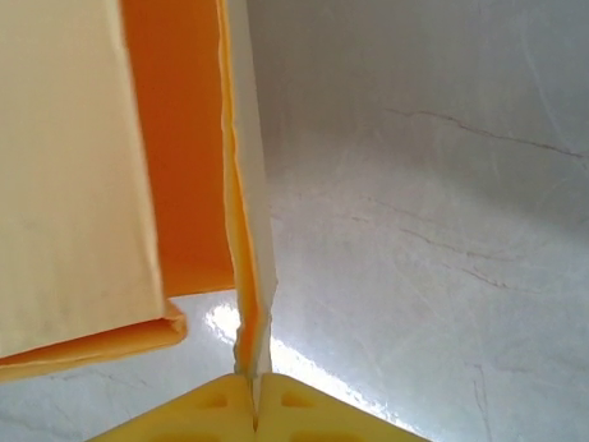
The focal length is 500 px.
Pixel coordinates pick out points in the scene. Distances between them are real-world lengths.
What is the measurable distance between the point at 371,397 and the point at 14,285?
0.110 metres

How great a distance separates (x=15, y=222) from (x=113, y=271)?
0.060 feet

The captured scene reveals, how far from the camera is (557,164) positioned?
12.6 centimetres

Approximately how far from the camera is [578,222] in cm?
12.7

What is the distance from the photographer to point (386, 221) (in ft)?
0.475

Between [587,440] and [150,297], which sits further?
[587,440]

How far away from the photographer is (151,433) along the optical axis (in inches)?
2.71

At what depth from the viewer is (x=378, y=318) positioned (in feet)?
0.493

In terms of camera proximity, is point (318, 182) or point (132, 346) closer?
point (132, 346)

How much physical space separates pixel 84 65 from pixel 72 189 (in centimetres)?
2.1

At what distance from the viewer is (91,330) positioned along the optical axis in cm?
8.7

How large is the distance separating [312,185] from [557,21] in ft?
0.240

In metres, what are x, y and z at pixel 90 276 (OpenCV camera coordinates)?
(-0.036, 0.010, 0.085)

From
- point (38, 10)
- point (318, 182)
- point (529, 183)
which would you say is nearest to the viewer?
point (38, 10)

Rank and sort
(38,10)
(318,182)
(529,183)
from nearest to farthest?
(38,10)
(529,183)
(318,182)

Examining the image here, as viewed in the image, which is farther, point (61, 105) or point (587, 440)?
point (587, 440)

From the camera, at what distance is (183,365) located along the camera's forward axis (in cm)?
18.3

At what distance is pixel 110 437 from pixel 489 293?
104 millimetres

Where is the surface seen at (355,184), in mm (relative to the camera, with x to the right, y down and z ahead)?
(17, -11, 147)

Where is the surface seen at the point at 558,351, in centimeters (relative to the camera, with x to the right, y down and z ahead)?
(6.6, 3.3, 13.3)

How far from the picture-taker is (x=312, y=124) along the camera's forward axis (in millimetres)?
149

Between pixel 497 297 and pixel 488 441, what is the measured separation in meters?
0.041

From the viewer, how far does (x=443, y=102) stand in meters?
0.134
